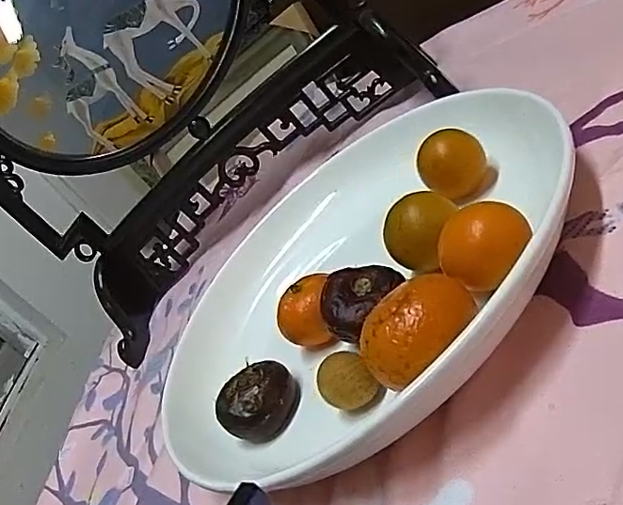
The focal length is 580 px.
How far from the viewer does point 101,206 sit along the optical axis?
5.050 ft

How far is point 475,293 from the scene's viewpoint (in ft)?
0.73

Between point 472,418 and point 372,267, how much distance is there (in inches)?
3.67

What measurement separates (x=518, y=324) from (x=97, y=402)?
0.48m

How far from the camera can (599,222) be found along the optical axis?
218mm

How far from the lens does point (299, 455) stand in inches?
9.50

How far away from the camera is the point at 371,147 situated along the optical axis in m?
0.38

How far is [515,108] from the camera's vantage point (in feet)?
0.92

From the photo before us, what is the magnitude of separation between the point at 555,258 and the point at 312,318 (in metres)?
0.12

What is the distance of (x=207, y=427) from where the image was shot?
297 millimetres

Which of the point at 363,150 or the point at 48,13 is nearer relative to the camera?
the point at 363,150

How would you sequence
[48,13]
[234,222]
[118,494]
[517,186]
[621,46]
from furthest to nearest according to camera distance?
[234,222] → [48,13] → [118,494] → [621,46] → [517,186]

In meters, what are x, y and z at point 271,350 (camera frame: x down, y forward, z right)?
(0.056, 0.334, -0.024)

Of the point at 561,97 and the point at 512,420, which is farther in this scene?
the point at 561,97

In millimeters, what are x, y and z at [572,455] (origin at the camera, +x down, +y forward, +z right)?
(62, 156, 79)

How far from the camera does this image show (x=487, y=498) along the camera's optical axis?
16.9cm

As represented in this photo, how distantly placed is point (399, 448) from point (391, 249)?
92mm

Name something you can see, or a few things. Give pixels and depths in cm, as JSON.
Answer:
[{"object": "black carved stand", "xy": [96, 7], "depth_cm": 46.4}, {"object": "white plate", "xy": [521, 120], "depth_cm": 27.4}]
